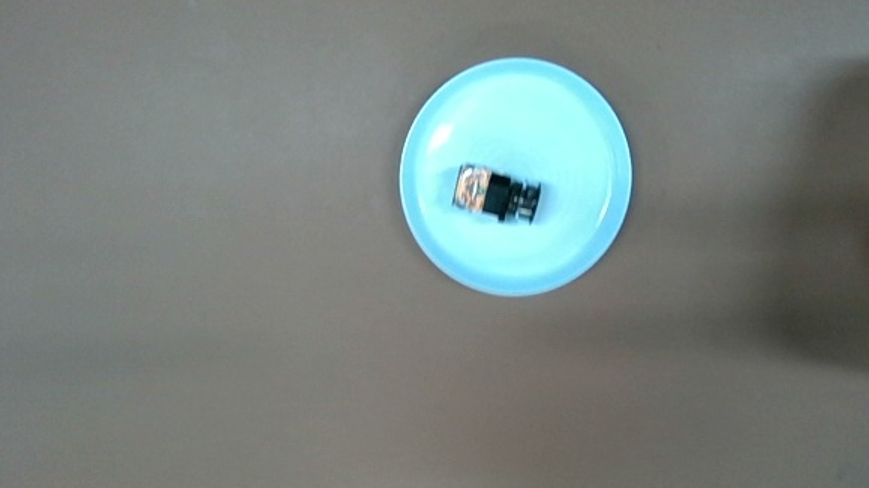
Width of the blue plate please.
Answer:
Around 7.4 inches across.
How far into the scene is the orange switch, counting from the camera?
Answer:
Maybe 17.9 inches.
